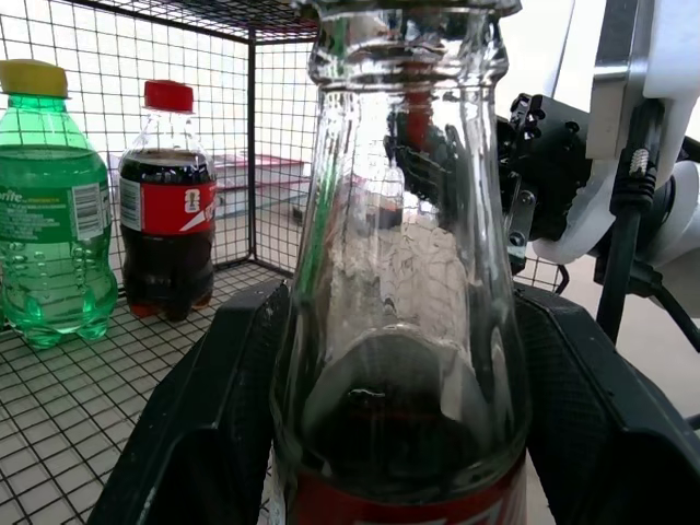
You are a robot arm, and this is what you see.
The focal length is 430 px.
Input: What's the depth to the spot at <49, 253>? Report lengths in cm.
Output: 23.5 cm or so.
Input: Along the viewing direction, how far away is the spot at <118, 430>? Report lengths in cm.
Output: About 21.1 cm from the camera.
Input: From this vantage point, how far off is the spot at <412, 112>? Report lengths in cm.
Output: Maybe 6.9 cm.
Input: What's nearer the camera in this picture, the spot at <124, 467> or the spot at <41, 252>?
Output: The spot at <124, 467> is the nearer one.
